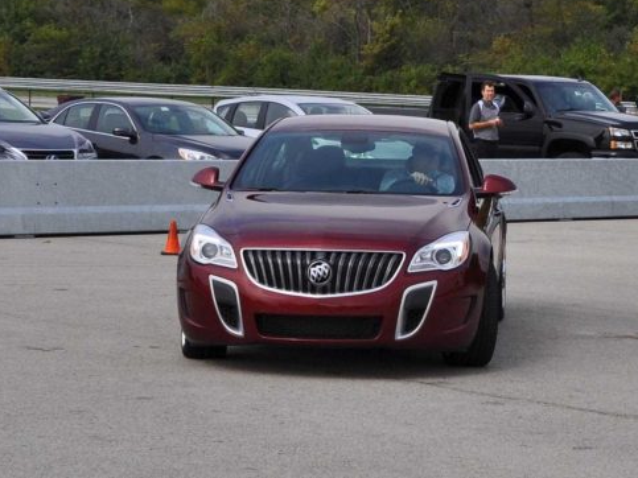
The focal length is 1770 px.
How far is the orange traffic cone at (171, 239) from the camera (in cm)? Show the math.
Edge pixels: (175, 219), (164, 255)
Physical size: about 35.5 cm
Size in the image = sqrt((175 - 164)^2 + (255 - 219)^2) = 38 px
Depth = focal length * physical size / size in the image = 1770 * 35.5 / 38 = 1653.6 cm
